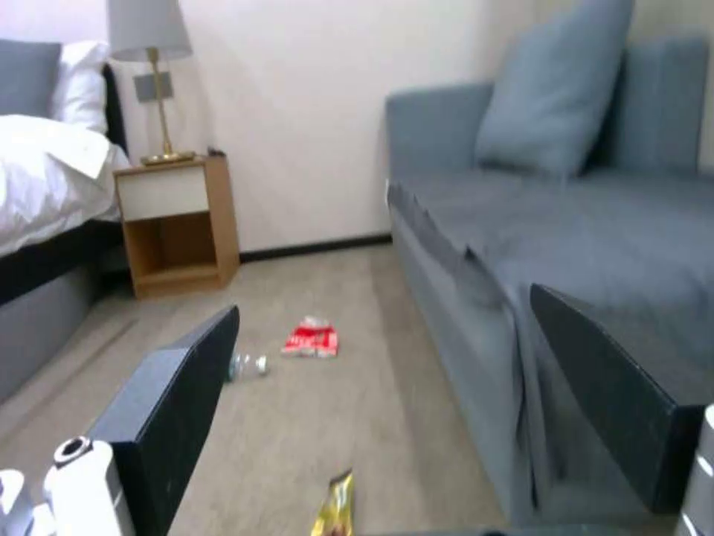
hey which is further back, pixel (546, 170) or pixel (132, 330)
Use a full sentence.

Between pixel (546, 170) and pixel (132, 330), the more distant from the lens is pixel (132, 330).

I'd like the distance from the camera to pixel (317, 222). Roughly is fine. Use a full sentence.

From the lens, pixel (317, 222) is about 1.93 m away.

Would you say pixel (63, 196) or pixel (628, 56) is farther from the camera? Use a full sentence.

From the camera's viewpoint, the farther of pixel (63, 196) and pixel (628, 56) is pixel (63, 196).

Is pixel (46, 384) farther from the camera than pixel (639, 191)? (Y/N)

Y

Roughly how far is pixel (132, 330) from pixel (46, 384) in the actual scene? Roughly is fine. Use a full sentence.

Pixel (132, 330) and pixel (46, 384) are 0.30 m apart.

